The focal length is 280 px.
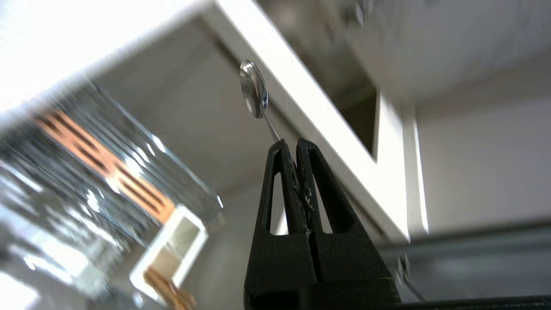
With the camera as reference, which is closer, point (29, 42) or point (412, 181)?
point (29, 42)

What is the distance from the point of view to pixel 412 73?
3.140ft

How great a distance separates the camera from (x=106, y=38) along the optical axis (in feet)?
0.805

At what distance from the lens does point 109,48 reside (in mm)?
246

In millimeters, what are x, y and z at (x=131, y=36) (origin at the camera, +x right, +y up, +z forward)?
(-136, 118, 265)

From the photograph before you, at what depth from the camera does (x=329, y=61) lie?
93.9 centimetres

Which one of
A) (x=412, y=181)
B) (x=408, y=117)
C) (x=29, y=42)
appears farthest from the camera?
(x=408, y=117)

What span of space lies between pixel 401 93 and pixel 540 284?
0.675 m

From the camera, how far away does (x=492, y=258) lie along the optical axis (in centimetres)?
60.2

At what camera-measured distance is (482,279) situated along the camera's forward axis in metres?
0.621

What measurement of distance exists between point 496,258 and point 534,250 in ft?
0.231

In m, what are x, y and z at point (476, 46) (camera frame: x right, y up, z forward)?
(0.636, 0.352, 0.857)

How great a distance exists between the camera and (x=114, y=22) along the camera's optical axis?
0.835 ft

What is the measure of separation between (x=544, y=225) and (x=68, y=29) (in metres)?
0.803

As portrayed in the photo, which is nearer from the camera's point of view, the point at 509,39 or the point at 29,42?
the point at 29,42

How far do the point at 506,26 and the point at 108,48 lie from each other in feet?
3.406

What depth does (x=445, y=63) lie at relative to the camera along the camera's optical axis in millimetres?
912
